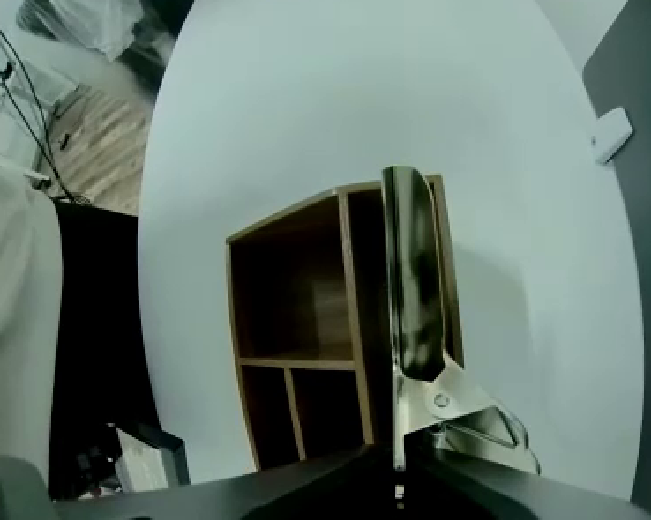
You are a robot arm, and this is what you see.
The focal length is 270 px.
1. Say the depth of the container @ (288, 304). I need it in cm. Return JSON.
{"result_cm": 27}
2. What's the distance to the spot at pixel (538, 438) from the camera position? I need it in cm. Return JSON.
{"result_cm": 17}
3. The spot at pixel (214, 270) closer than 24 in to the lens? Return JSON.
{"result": true}
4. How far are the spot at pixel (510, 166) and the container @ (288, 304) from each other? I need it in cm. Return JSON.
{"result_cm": 27}
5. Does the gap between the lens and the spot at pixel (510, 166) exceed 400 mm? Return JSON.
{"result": false}
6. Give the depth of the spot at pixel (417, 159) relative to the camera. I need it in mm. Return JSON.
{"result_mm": 258}
